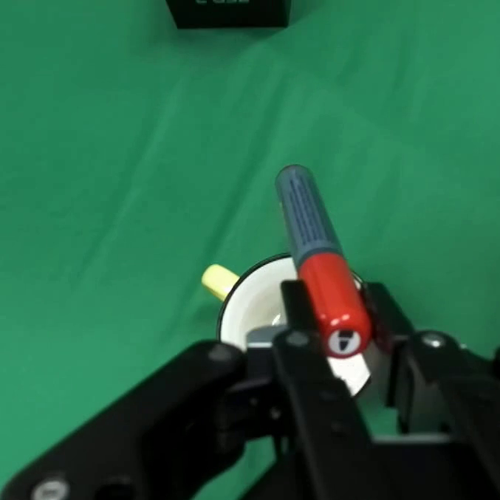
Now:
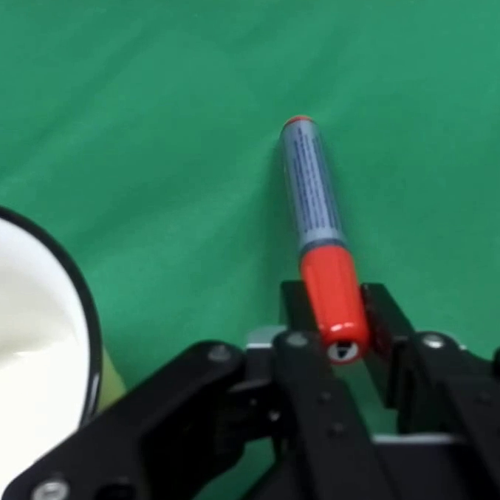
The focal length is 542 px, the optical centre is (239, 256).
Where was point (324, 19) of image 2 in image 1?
[393, 40]
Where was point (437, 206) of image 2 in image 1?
[495, 160]
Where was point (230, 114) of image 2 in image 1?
[353, 130]
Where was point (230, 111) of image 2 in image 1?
[353, 128]
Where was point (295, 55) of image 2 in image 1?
[381, 74]
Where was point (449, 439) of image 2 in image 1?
on the gripper
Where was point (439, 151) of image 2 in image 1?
[489, 122]
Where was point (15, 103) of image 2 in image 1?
[223, 158]
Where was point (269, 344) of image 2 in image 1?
on the gripper
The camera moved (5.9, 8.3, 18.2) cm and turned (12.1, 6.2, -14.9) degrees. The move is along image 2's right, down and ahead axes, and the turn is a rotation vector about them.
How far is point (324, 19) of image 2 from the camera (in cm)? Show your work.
In image 1: (393, 40)
Lens distortion: small
With the camera's turn undone = (393, 40) rotated by (-12.1, -6.2, 14.9) degrees = (358, 202)
Shift in y = 202 - 19 = 183 px
Pixels from centre = 202 - 256 = -54 px
Depth = (focal length × move down - pixels from centre × move ahead) / shift = (542 × 8.3 - (-54) × 18.2) / 183 = (4498.6 - (-982.8)) / 183 = 5481.4 / 183 = 30.0 cm
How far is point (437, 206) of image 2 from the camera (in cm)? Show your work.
In image 1: (495, 160)
Lens distortion: small
With the camera's turn undone = (495, 160) rotated by (-12.1, -6.2, 14.9) degrees = (427, 334)
Shift in y = 334 - 206 = 128 px
Pixels from centre = 334 - 256 = 78 px
Depth = (focal length × move down - pixels from centre × move ahead) / shift = (542 × 8.3 - 78 × 18.2) / 128 = (4498.6 - 1419.6) / 128 = 3079 / 128 = 24.1 cm
